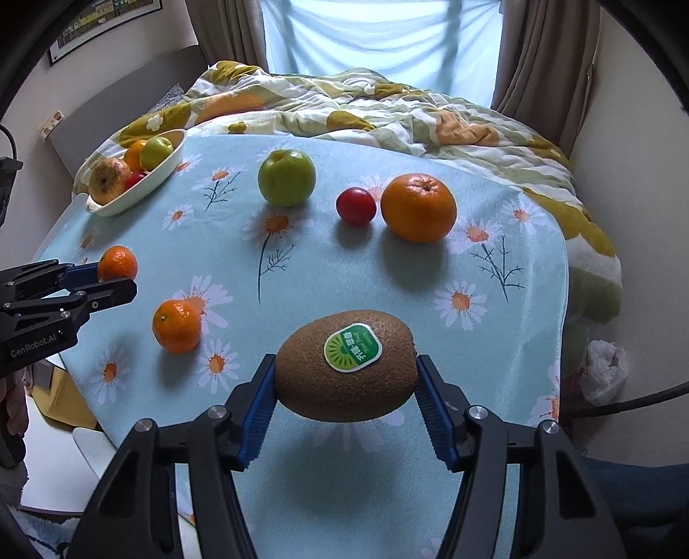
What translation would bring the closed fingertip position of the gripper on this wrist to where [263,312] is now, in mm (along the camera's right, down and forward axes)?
(-58, -24, 49)

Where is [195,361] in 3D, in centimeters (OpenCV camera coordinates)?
(-10.5, 4.7, 16.0)

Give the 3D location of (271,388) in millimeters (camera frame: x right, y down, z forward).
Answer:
(-30, 38, 99)

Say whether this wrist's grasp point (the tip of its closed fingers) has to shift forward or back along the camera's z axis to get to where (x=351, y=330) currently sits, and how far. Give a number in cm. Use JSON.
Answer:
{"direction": "back", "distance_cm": 2.7}

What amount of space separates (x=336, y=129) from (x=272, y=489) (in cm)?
75.9

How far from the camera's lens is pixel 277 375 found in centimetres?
10.2

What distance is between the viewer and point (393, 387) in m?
0.09

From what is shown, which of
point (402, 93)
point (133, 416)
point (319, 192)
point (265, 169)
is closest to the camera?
point (133, 416)

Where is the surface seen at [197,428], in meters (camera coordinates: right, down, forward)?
(-0.045, 0.041, 0.064)

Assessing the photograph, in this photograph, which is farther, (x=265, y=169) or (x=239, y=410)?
(x=265, y=169)

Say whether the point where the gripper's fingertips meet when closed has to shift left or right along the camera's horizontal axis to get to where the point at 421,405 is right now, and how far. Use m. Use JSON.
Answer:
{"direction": "right", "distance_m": 0.031}

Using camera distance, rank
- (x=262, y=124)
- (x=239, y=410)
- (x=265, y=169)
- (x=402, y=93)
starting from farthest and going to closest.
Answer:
1. (x=402, y=93)
2. (x=262, y=124)
3. (x=265, y=169)
4. (x=239, y=410)

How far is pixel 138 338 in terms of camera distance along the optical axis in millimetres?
168

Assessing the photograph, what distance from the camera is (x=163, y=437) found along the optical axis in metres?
0.06

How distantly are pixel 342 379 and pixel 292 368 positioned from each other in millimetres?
21

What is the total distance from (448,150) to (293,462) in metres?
0.77

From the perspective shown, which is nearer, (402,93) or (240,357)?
(240,357)

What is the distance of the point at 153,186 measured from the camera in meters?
0.26

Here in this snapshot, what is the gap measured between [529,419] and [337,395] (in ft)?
0.34

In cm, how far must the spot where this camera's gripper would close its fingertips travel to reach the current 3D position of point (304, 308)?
6.3

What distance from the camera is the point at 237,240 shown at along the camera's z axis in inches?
8.44

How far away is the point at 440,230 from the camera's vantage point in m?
0.18

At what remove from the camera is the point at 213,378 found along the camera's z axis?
0.15 m

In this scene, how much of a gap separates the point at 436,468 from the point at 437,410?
0.250 feet

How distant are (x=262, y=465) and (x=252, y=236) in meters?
0.18

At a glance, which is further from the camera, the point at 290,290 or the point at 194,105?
the point at 194,105

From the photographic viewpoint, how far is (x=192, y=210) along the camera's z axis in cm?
24.3
